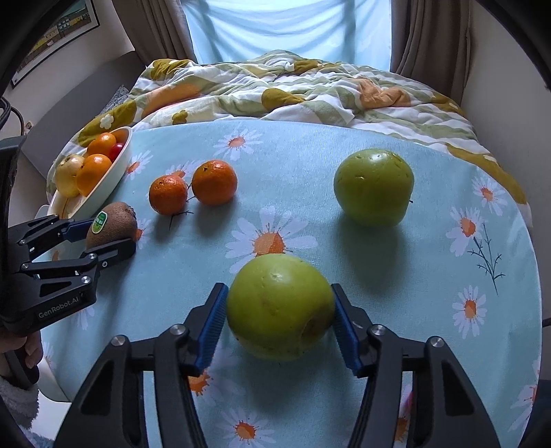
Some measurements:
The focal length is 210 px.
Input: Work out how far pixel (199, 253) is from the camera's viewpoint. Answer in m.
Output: Close to 0.152 m.
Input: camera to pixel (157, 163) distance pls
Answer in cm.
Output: The camera is 22.2 cm from pixel (157, 163).
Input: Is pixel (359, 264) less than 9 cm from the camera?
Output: no
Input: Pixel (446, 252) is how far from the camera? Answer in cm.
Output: Roughly 12.4 cm from the viewpoint.
